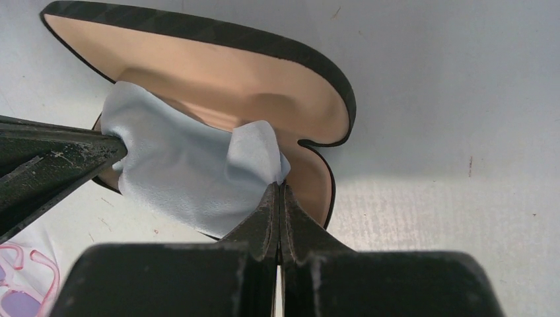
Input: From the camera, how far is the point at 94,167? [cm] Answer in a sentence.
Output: The camera sees the point at 94,167 at a depth of 16.2 cm.
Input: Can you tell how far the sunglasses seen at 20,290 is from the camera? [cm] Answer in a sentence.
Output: Relative to the camera, the sunglasses seen at 20,290 sits at a depth of 41.1 cm.
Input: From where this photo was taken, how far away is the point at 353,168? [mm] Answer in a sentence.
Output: The distance between the lens and the point at 353,168 is 148 mm.
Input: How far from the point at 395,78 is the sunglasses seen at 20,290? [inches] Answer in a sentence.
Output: distance from the sunglasses seen at 20,290 to the point at 395,78 is roughly 22.3 in
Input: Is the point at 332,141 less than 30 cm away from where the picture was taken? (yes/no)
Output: yes
